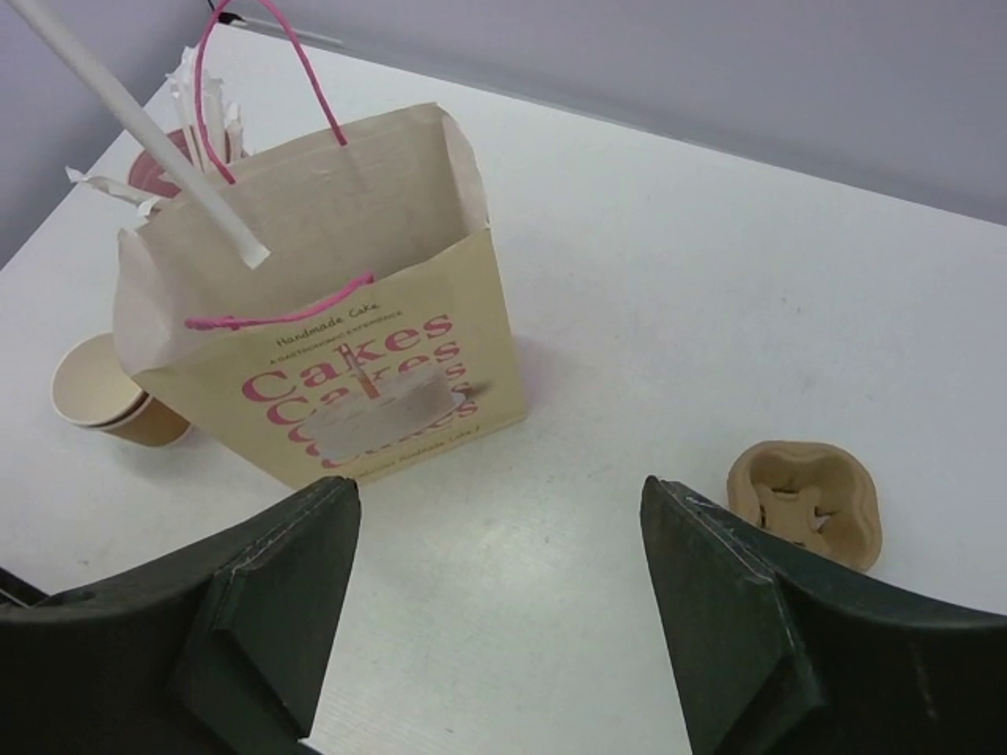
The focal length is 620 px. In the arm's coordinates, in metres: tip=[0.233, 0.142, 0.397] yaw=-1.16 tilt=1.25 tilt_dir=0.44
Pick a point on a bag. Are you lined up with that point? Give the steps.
Bag: pixel (389, 370)
Where the gripper would land, going straight down: (532, 576)
Offset right in the image ≈ -0.086 m
Offset up in the image ≈ 0.117 m
Image right, in the arm's axes = (cos(yaw), sin(yaw)) = (cos(-1.16), sin(-1.16)) = (0.399, -0.917)
Image up, in the arm's axes = (-sin(yaw), cos(yaw)) = (0.917, 0.399)
Move = offset right * image right + offset up * image up = -0.086 * (0.399, -0.917) + 0.117 * (0.917, 0.399) = (0.073, 0.126) m
Goal = tip + move = (0.233, 0.142) + (0.073, 0.126) = (0.306, 0.268) m
Length of the move = sqrt(0.073^2 + 0.126^2) = 0.146 m
Lined up (within 0.02 m)? 0.146 >= 0.02, so no
